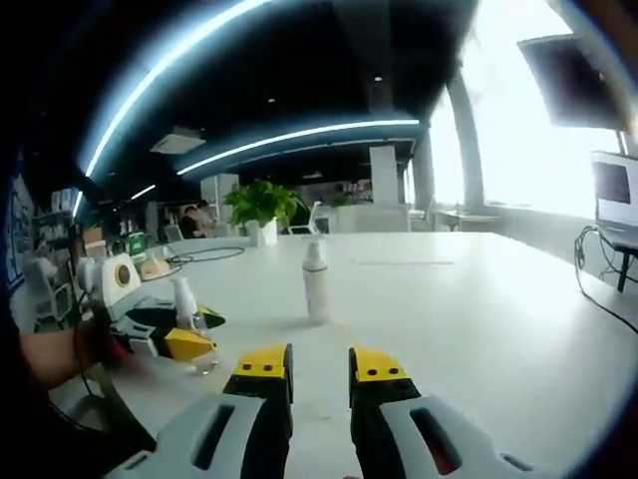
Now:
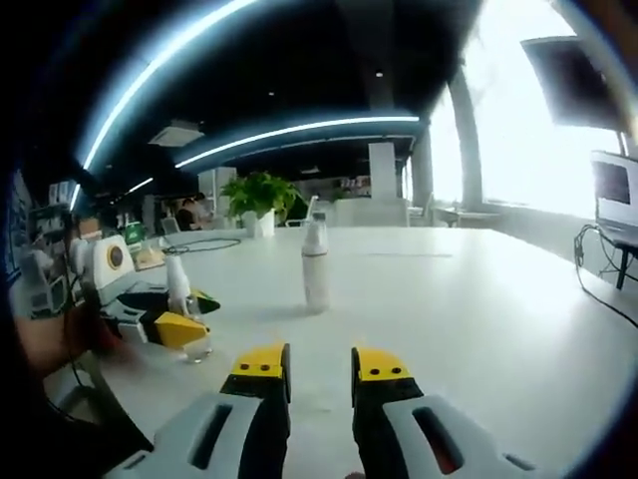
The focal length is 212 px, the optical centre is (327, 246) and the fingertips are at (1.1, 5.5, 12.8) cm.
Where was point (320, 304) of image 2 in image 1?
[321, 315]
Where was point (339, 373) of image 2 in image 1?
[338, 383]
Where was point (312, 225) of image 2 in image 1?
[312, 241]
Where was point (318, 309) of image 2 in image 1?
[319, 321]
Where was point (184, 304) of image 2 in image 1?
[191, 321]
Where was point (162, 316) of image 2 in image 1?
[171, 333]
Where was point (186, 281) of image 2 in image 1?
[193, 299]
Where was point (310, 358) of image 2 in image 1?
[312, 369]
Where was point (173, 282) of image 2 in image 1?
[181, 300]
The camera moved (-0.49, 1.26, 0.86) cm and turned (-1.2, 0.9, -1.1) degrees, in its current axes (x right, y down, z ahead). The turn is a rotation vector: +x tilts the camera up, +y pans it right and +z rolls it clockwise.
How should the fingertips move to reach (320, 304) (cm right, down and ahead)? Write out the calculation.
Same point in image 1: (321, 315)
Lens distortion: small
Without the rotation = (321, 315) rotated by (1.2, -0.9, 1.1) degrees = (316, 310)
Parallax in y = 310 - 304 = 6 px, too small to triangulate
Estimated depth ≈ 27.5 cm
Right of the camera ≈ -0.9 cm
Down from the camera ≈ 7.8 cm
Offset = (right, down, depth) - fingertips = (-0.9, 7.8, 27.5) - (1.1, 5.5, 12.8) = (-2.0, 2.3, 14.7) cm
Between the fingers? no
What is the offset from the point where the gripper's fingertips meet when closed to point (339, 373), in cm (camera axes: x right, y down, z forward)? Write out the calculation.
Same point in image 1: (338, 383)
Lens distortion: too large to triangulate
Estimated depth ≈ 16.3 cm
Right of the camera ≈ 1.0 cm
Down from the camera ≈ 11.3 cm
Offset = (right, down, depth) - fingertips = (1.0, 11.3, 16.3) - (1.1, 5.5, 12.8) = (-0.1, 5.8, 3.5) cm
Between the fingers? no
